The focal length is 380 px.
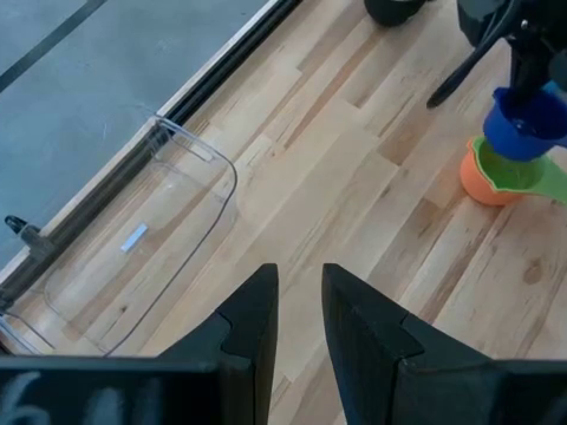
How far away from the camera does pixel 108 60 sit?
167.9cm

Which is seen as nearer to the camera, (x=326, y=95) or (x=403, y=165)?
(x=403, y=165)

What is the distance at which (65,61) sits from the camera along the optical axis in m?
1.680

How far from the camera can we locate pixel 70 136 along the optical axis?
5.042 ft

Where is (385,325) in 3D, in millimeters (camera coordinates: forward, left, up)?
(71, -19, -21)

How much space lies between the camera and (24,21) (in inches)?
69.84

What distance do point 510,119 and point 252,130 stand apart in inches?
12.04

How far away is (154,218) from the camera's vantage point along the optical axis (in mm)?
482

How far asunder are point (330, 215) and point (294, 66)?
9.34 inches

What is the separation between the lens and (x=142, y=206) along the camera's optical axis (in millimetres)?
489

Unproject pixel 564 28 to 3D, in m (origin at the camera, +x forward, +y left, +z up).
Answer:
(0.329, -0.236, 0.155)

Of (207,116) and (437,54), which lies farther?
(437,54)

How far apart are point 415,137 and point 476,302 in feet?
0.737

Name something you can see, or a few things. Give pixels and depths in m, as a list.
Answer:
- green cup [528, 177]: 0.433 m

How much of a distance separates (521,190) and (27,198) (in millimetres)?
1607

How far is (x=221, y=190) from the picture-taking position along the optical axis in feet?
1.630

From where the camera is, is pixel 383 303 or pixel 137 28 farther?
pixel 137 28

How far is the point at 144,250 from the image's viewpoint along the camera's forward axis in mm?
468
